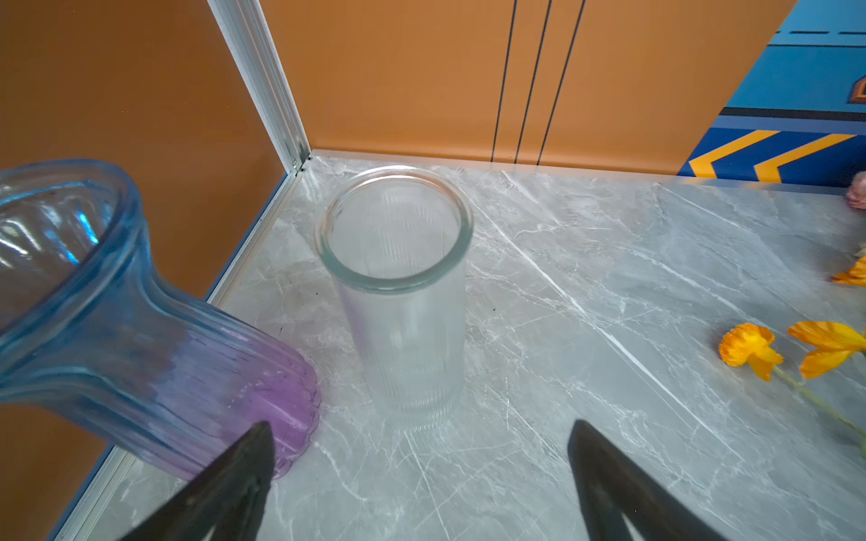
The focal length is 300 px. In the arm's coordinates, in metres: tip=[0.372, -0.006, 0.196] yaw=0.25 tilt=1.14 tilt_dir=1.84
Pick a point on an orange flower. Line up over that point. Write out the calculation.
Orange flower: pixel (744, 346)
Where the gripper would land: (426, 490)
Offset right in the picture ≈ 0.281 m
Offset up in the picture ≈ 0.093 m
Picture right, in the arm's axes = (cos(yaw), sin(yaw)) = (cos(0.25), sin(0.25)) = (0.969, 0.247)
Picture up, in the arm's axes = (-sin(yaw), cos(yaw)) = (-0.247, 0.969)
Move = offset right × picture right + offset up × picture up = 0.281 × (0.969, 0.247) + 0.093 × (-0.247, 0.969) = (0.249, 0.160) m
Target = tip + move = (0.372, -0.006) + (0.249, 0.160) = (0.621, 0.154) m
Distance to move = √(0.249² + 0.160²) = 0.296 m
Already lined up (within 0.02 m)? 0.296 ≥ 0.02, so no
